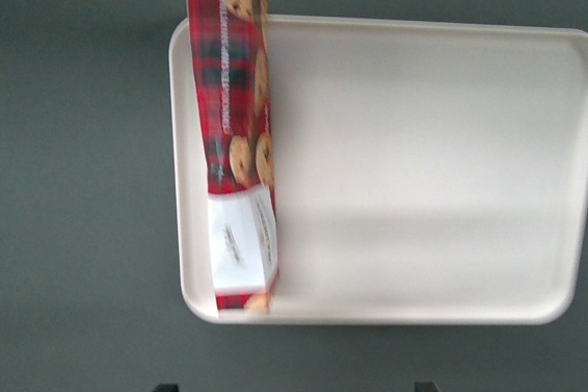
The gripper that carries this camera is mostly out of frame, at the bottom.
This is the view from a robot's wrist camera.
Going 10 cm along the direction the fingers point: short of the cream tray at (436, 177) still? Write 1 for yes and 0 for no. 1
how far from the red cookie box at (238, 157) are the gripper tips right now
Report lengths in centimetres. Reply in plain English. The red cookie box is 19.0 cm away.
The cream tray sideways from the fingers: how far in centimetres? Reply in plain English. Just about 11.5 cm to the right.
Gripper frame: the cream tray's up/down offset from the tool axis in centimetres? Reply in plain English. Looks like 8.8 cm up.
